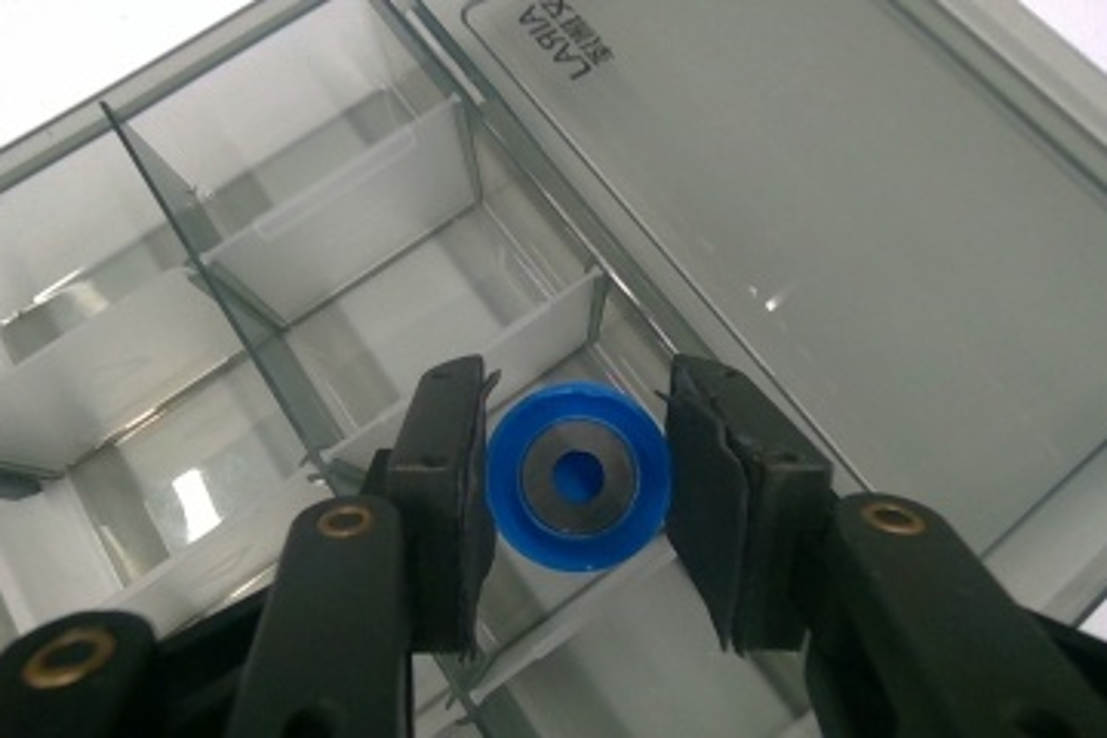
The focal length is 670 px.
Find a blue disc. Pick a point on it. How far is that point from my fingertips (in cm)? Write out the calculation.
Where the fingertips would meet: pixel (571, 407), depth ≈ 11.2 cm
Blue disc: pixel (595, 524), depth ≈ 9.0 cm
Forward = object depth - fingertip depth = 9.0 - 11.2 = -2.2 cm
Right of the fingertips ≈ 0.1 cm
Down from the fingertips ≈ 1.4 cm
Distance = √(forward² + right² + down²) = √((-2.2)² + 0.1² + 1.4²) = 2.6 cm
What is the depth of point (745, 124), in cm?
17.6
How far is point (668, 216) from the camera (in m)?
0.169
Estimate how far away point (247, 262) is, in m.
0.139
